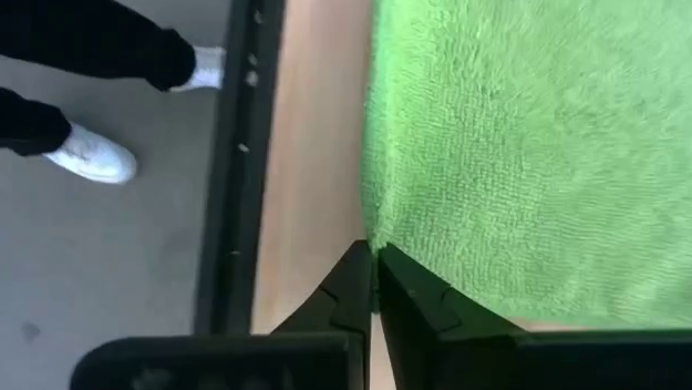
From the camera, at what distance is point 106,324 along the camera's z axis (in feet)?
2.582

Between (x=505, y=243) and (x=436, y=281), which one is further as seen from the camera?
(x=505, y=243)

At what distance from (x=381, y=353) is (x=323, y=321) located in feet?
0.231

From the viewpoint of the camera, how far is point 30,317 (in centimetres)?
79.2

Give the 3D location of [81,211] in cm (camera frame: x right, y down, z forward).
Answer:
(-60.1, 3.7, 81.3)

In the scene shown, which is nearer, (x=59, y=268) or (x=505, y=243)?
(x=505, y=243)

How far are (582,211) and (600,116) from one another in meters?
0.037

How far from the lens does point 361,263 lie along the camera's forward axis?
0.285 ft

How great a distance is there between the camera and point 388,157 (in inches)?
4.88

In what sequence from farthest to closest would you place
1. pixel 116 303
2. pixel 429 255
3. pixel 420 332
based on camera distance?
pixel 116 303, pixel 429 255, pixel 420 332

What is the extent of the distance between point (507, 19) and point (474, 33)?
0.048ft

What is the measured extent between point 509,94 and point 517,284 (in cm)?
6.8

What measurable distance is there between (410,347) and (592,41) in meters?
0.135

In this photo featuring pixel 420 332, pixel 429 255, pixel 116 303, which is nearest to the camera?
pixel 420 332

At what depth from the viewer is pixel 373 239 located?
0.392 feet

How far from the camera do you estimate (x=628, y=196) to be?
0.432 ft

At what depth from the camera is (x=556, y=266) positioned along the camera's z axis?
0.419 feet

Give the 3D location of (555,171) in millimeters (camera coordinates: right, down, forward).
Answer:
(76, -9, 130)

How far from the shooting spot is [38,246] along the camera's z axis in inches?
31.74

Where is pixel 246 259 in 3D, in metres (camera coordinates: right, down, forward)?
(-0.034, 0.022, 0.124)

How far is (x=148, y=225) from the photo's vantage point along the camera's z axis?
81.0 centimetres

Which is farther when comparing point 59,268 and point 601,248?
point 59,268

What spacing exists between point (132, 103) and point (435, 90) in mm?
901
